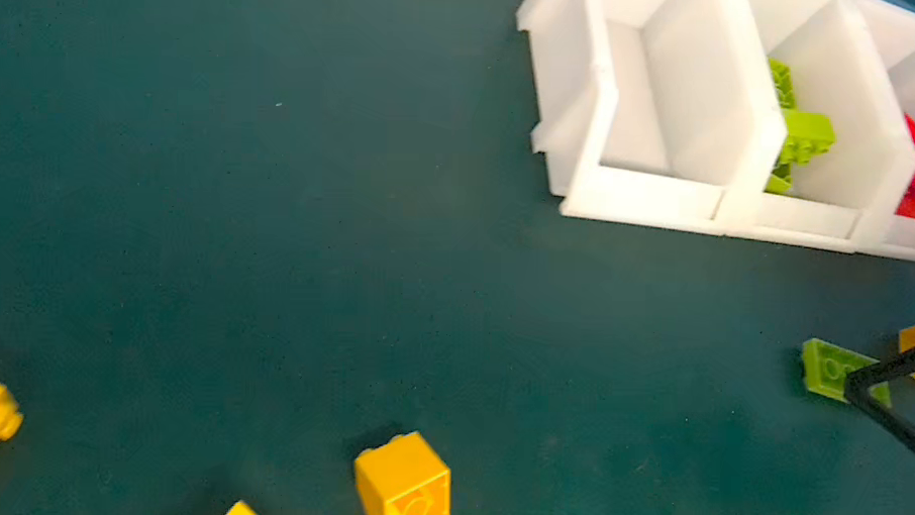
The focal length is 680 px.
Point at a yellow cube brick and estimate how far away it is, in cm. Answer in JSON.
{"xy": [399, 470], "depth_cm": 29.0}
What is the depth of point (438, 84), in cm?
40.0
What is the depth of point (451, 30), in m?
0.42
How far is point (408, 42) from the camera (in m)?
0.40
